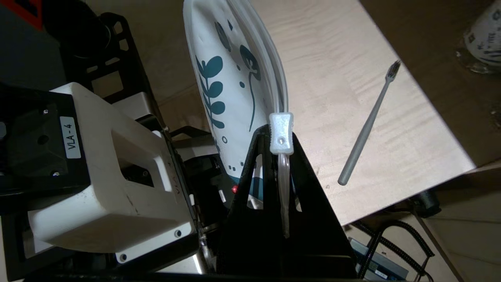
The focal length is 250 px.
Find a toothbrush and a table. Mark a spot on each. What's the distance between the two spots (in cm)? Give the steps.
Toothbrush: at (368, 125), depth ~ 31.5 cm
Table: at (332, 58), depth ~ 35.0 cm
Gap across the image ~ 10.0 cm
Depth gap = 35.0 - 31.5 = 3.5 cm
Total distance = sqrt(gap across the image**2 + depth gap**2) = sqrt(10.0**2 + 3.5**2) = 10.6 cm
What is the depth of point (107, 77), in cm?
51.6
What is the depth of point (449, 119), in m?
0.308
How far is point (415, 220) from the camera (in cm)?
93.0
